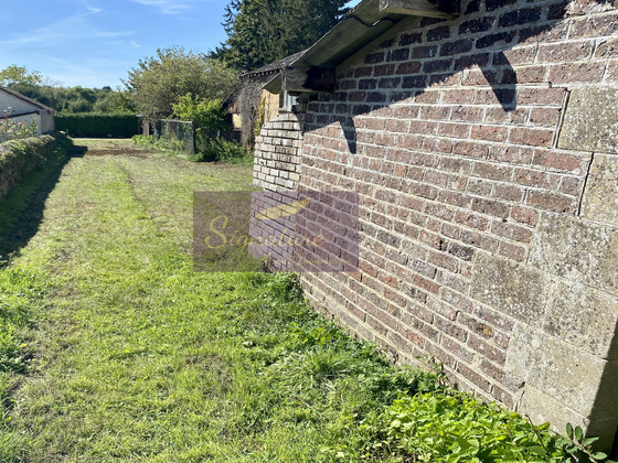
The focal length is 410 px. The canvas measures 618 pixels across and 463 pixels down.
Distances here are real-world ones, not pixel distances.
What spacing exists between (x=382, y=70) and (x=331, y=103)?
835mm

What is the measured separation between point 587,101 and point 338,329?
279 centimetres

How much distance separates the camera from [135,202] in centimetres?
1003

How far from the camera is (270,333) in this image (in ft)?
13.7

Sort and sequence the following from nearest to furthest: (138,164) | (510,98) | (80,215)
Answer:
(510,98), (80,215), (138,164)

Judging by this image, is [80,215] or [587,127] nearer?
[587,127]

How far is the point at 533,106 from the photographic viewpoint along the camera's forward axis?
7.92 ft

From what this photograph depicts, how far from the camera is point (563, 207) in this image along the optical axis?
2279 millimetres

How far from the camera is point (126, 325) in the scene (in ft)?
13.9

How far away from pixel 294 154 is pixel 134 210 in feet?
18.8

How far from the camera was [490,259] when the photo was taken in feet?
8.68

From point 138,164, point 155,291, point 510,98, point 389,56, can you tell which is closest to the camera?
point 510,98

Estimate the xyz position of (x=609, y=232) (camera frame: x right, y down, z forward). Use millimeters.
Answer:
(1428, 2, 2095)

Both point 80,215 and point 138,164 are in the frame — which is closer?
point 80,215

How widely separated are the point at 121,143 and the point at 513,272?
3352cm

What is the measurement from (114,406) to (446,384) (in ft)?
8.08

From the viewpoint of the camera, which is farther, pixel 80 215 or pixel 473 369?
pixel 80 215

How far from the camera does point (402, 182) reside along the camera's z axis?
3.36 meters

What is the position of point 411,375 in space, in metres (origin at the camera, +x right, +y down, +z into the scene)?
(0.74, 1.05, 3.09)

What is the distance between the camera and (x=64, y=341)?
12.7 ft

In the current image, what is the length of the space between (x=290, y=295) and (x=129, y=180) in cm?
1061

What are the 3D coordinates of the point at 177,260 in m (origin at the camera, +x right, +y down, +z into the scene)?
(-2.02, 0.44, 6.15)

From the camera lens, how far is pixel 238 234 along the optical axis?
747 cm
